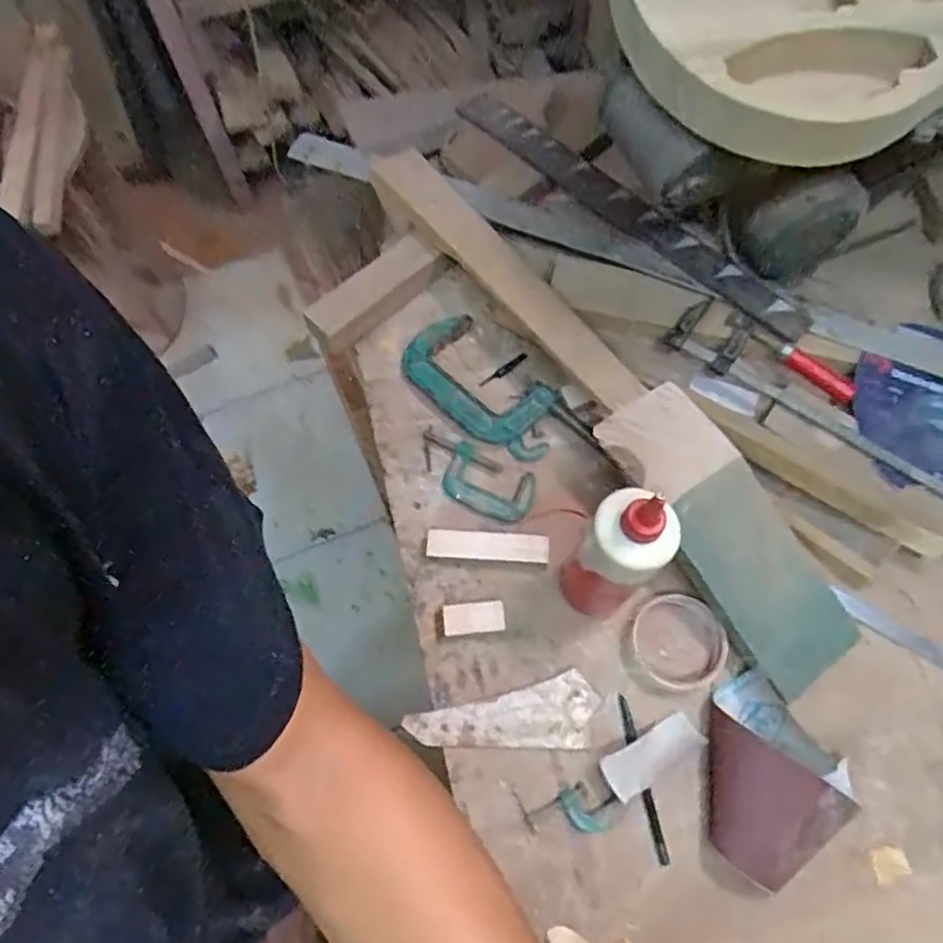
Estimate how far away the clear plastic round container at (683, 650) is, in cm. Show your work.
Opposite edges: (623, 645), (729, 645)
Actual span ≈ 10.1 cm
Apparent span = 729 − 623 = 106 px
Focal length ≈ 690 px
Distance from the camera = focal length × actual span / apparent span = 690 × 10.1 / 106 = 65.7 cm
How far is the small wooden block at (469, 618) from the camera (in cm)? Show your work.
Opposite edges: (441, 621), (504, 615)
Actual span ≈ 6.1 cm
Apparent span = √((504 − 441)² + (621 − 615)²) = 63 px
Distance from the camera = focal length × actual span / apparent span = 690 × 6.1 / 63 = 66.8 cm
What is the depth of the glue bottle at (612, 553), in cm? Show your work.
Opposite edges: (563, 597), (668, 503)
Actual span ≈ 12.0 cm
Apparent span = √((668 − 563)² + (597 − 503)²) = 141 px
Distance from the camera = focal length × actual span / apparent span = 690 × 12.0 / 141 = 58.7 cm
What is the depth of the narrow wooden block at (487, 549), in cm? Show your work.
Opposite edges: (425, 543), (549, 550)
Actual span ≈ 12.5 cm
Apparent span = √((549 − 425)² + (550 − 543)²) = 124 px
Distance from the camera = focal length × actual span / apparent span = 690 × 12.5 / 124 = 69.6 cm
